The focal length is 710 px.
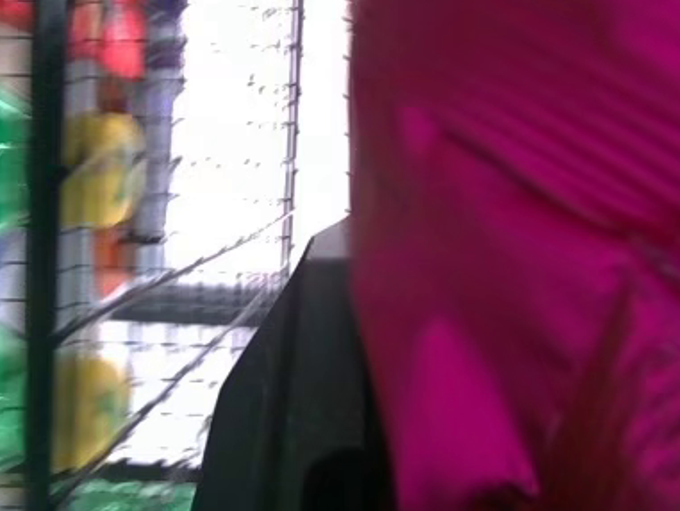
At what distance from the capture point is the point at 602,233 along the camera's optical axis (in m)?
0.057

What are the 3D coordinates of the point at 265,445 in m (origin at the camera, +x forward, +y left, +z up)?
(0.063, 0.006, -0.016)

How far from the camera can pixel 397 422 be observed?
2.41 inches

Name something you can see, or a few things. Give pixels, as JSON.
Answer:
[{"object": "bag", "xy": [629, 122]}]

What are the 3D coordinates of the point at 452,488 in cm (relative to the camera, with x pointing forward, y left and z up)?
(6.0, -0.9, -1.9)

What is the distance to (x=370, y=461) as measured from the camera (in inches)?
2.46

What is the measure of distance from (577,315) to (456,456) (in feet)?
0.050

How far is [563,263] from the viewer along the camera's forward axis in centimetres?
5.7

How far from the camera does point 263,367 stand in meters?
0.067

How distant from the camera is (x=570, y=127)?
0.056 metres

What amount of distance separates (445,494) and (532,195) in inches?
1.02

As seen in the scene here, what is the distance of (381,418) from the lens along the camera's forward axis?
0.063 meters

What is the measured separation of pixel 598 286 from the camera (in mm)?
56

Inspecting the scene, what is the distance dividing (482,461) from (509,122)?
28mm
